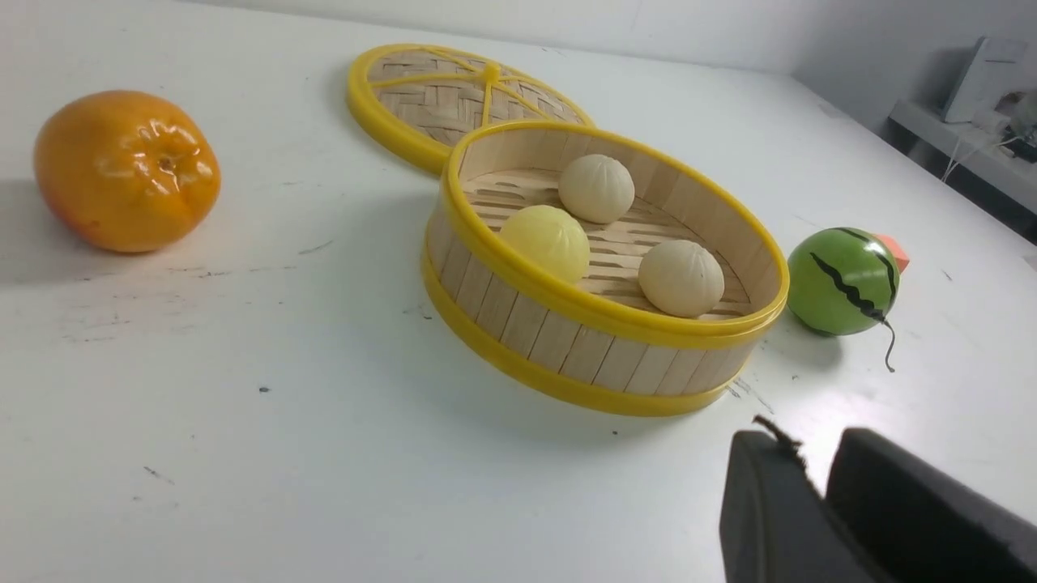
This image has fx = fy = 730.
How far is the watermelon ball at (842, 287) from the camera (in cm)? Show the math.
Actual size ≈ 7.4 cm
Endpoints: (842, 334), (844, 228)
Apparent size = √((844 − 842)² + (334 − 228)²) = 106 px
Distance from the camera = focal length × actual size ÷ apparent size = 730 × 7.4 ÷ 106 = 51.0 cm
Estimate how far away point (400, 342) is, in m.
0.390
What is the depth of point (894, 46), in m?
1.217
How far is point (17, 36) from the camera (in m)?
0.508
